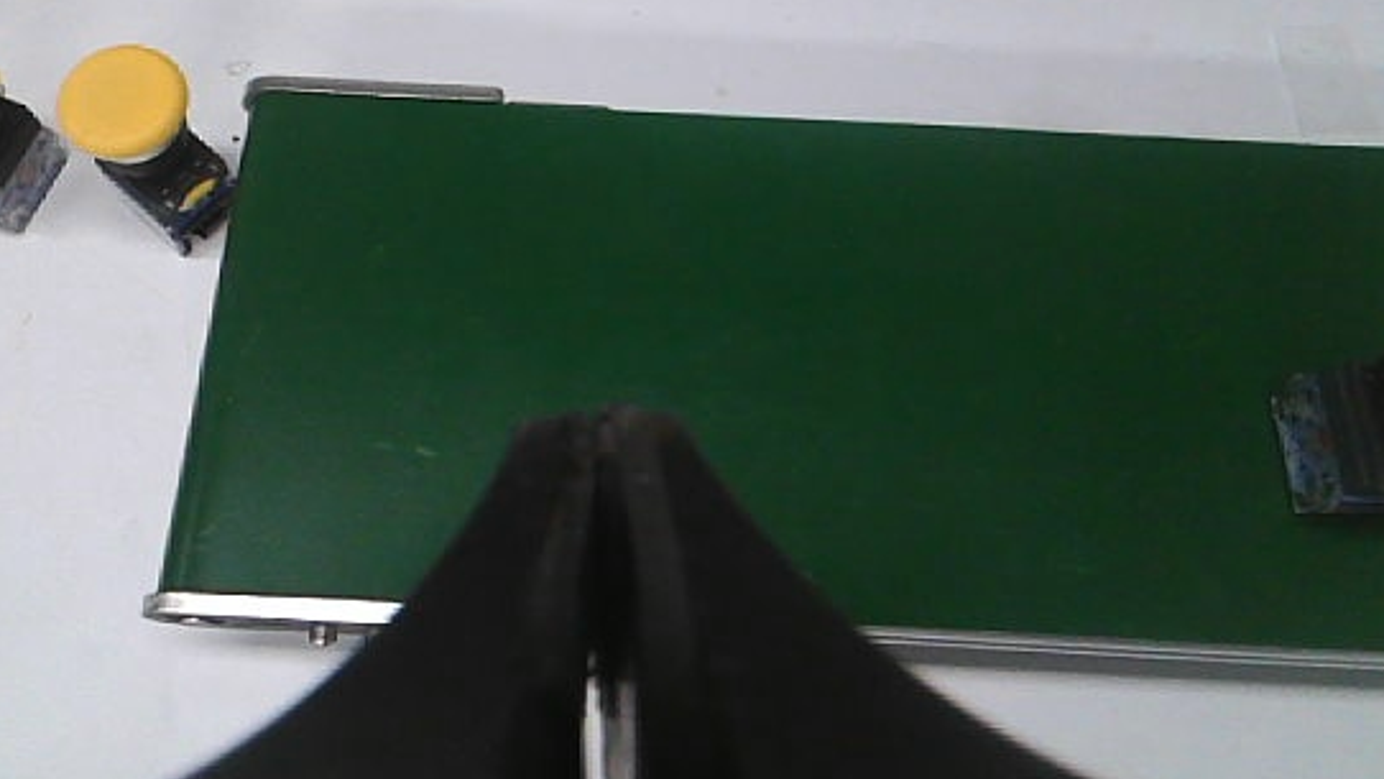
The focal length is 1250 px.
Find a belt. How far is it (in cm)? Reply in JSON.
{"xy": [792, 371], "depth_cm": 34.7}
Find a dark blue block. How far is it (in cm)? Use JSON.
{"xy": [1341, 435], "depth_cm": 32.7}
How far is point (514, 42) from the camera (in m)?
0.47
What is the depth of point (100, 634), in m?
0.38
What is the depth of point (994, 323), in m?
0.35
